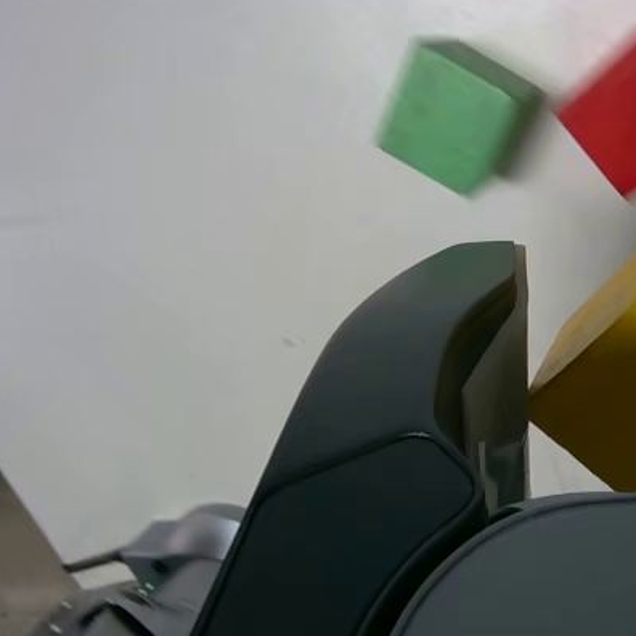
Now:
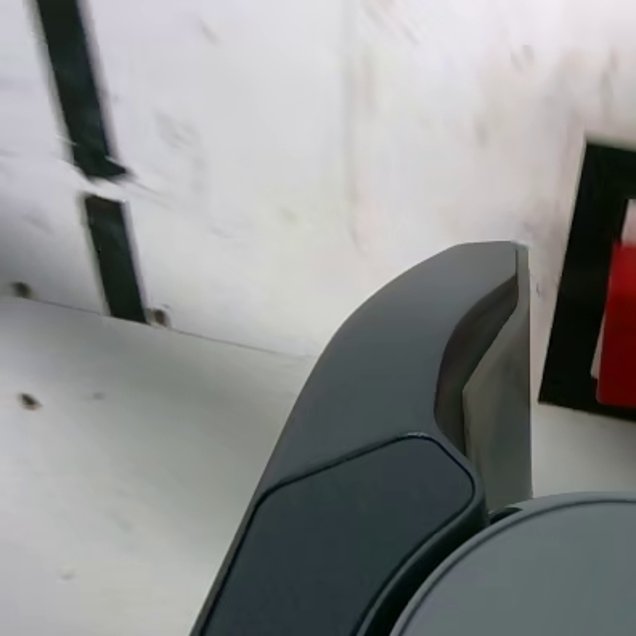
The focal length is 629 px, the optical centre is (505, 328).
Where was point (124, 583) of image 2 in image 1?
out of view
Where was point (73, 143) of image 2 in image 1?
hidden
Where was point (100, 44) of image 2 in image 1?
hidden
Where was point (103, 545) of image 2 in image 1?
out of view
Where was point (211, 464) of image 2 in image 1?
out of view
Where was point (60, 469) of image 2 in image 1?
out of view
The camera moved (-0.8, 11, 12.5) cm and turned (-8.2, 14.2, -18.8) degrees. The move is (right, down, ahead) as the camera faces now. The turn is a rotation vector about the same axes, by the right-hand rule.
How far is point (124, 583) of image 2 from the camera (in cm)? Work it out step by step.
In image 1: out of view, so can't triangulate
Depth by eye ≈ 35.7 cm
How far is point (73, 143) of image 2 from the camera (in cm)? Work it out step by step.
In image 1: hidden, so can't triangulate
Depth by eye ≈ 22.7 cm
